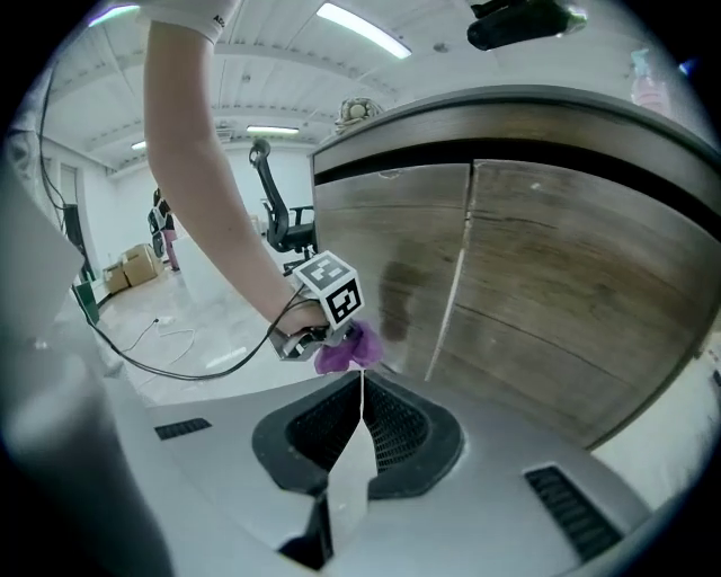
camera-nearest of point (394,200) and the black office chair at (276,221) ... point (394,200)
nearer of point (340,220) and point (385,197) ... point (385,197)
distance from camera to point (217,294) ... 124.1 cm
